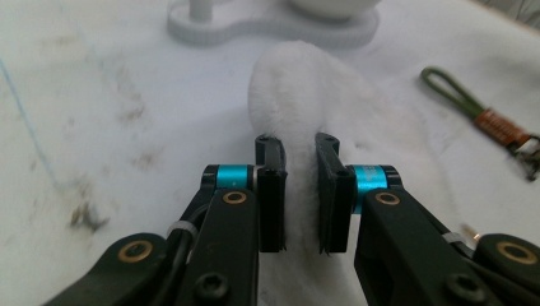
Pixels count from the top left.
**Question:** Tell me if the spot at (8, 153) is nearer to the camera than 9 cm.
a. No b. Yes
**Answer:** a.

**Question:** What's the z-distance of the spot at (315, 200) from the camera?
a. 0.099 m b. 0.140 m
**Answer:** a.

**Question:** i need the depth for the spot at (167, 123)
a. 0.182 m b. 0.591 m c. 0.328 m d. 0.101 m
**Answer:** a.

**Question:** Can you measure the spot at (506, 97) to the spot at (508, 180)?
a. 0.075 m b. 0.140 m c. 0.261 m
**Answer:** b.

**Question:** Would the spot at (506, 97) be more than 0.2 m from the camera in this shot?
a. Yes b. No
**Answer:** a.

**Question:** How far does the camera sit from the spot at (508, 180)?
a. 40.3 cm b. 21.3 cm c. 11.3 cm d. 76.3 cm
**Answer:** b.

